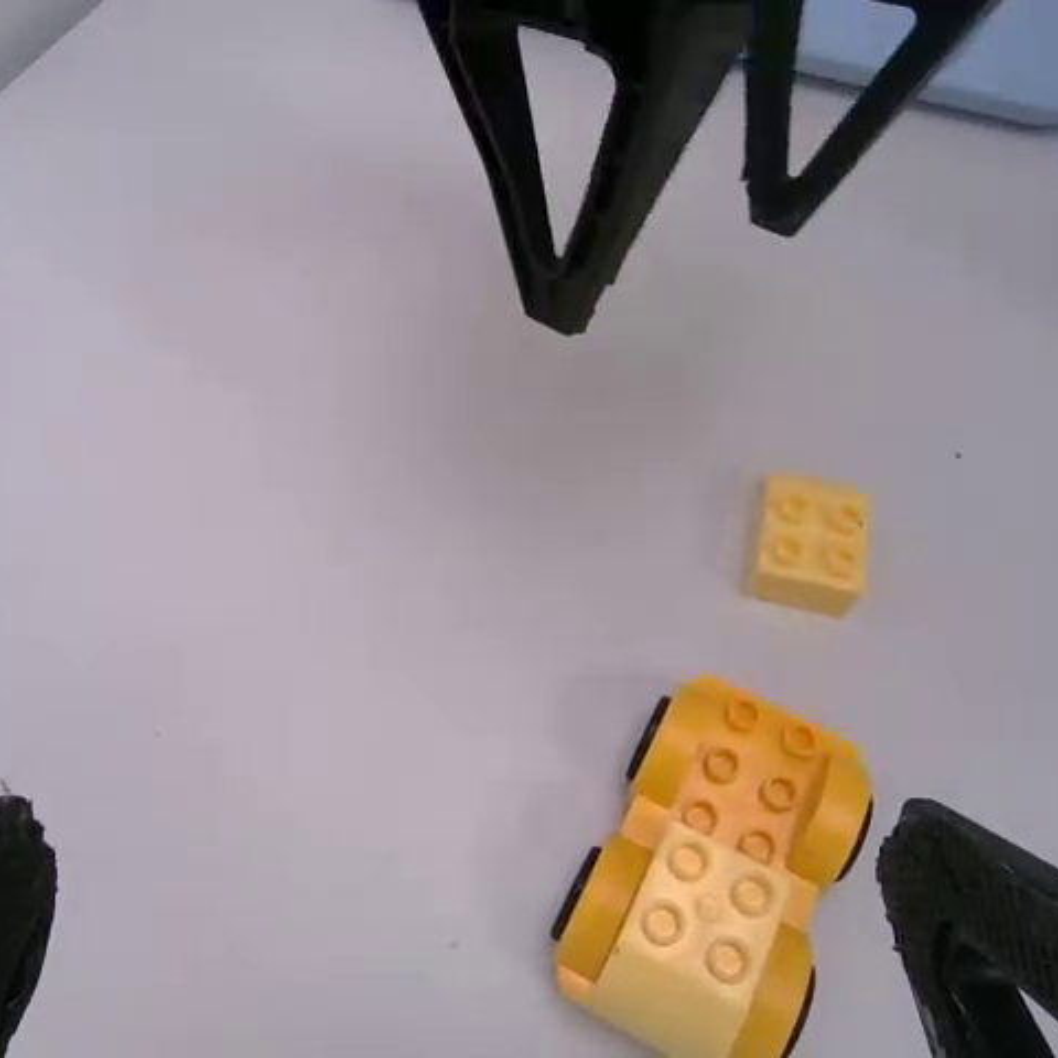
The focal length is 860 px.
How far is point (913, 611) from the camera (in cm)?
27.6
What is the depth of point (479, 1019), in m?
0.23
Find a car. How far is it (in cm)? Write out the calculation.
Pixel: (717, 871)
Endpoints: (615, 832), (812, 925)
Size in the image = sqrt((812 - 615)^2 + (925 - 832)^2) = 218 px
Physical size: about 5.3 cm
Distance = focal length * physical size / size in the image = 860 * 5.3 / 218 = 20.9 cm
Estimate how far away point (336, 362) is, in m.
0.34
